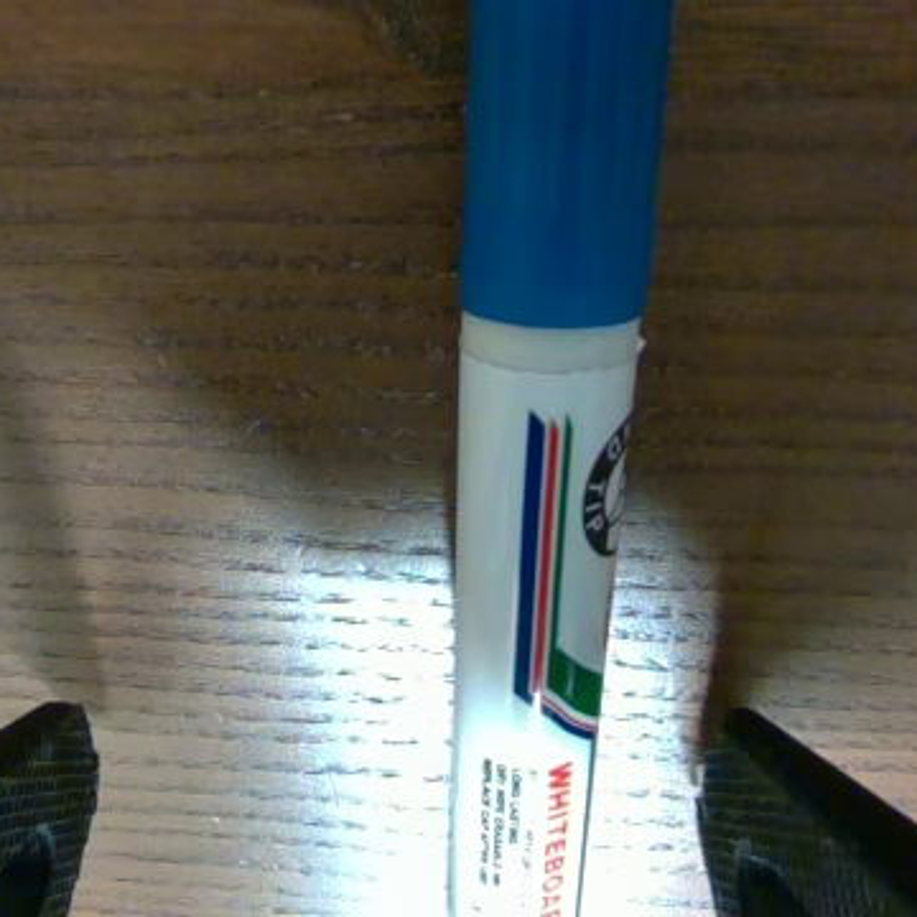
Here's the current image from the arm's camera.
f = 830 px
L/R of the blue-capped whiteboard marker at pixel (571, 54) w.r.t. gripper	right
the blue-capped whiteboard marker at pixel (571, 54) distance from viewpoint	0.053 m
